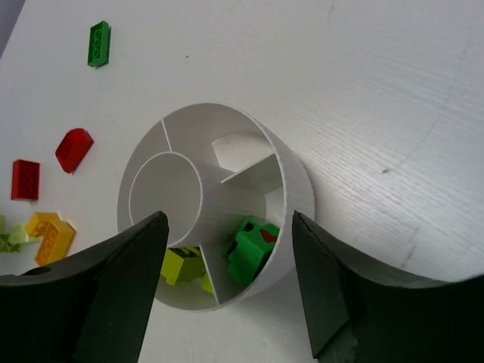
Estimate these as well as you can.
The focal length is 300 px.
### A list of the two items meant to run from left to right was accidentally written right to left. Which item heads that mistaken list, the central cup seen at (206, 209) or the dark green lego seen at (100, 39)?
the central cup

### Between the dark green lego seen at (100, 39) and the central cup seen at (206, 209), which would max() with key set to pixel x return, the central cup seen at (206, 209) or the dark green lego seen at (100, 39)?
the central cup

### Considering only the central cup seen at (206, 209) and the dark green lego seen at (100, 39), is the central cup seen at (206, 209) in the foreground or the background?
the foreground

### A robot must reject the incorrect claim about distance to the camera. Which does it reject: the dark green lego seen at (100, 39) is nearer or the central cup seen at (206, 209) is nearer?
the dark green lego is nearer

